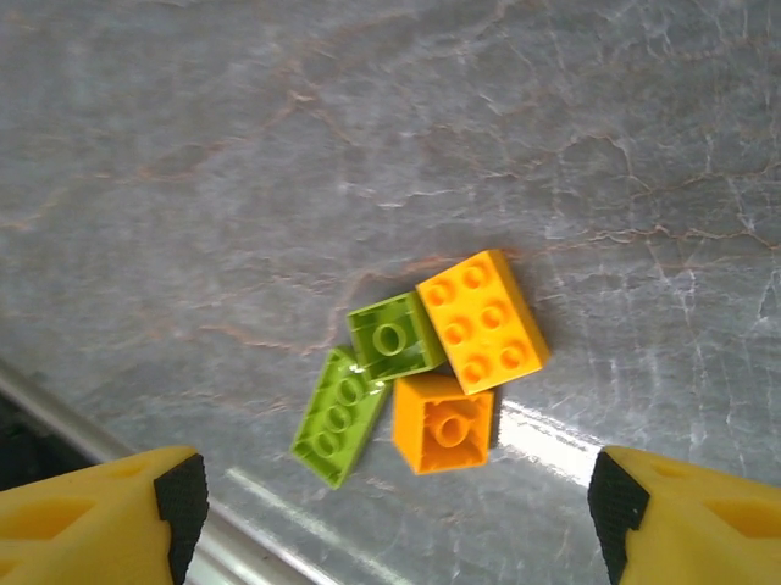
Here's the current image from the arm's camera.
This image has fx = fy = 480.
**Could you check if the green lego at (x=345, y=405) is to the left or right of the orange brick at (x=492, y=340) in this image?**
left

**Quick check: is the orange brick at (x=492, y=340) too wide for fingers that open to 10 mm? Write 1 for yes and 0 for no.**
1

